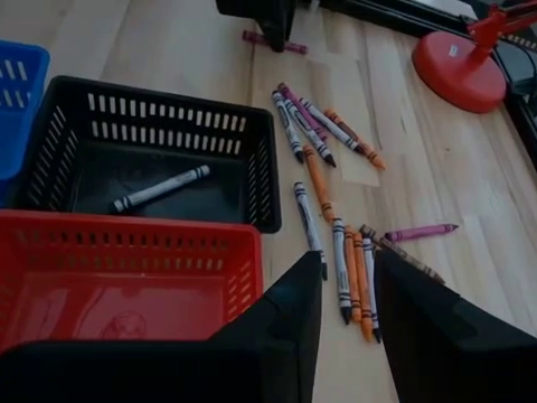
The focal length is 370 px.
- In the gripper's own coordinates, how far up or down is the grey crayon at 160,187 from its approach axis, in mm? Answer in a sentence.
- Move 31 mm down.
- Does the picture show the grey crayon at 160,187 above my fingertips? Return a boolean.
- True.
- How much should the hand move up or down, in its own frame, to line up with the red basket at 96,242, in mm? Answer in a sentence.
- Go 41 mm down.
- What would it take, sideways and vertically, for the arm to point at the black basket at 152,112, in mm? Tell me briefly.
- Approximately 133 mm left and 23 mm up.
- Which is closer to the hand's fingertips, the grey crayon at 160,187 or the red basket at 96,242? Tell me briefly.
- the red basket
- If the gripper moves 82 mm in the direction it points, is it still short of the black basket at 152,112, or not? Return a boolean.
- True
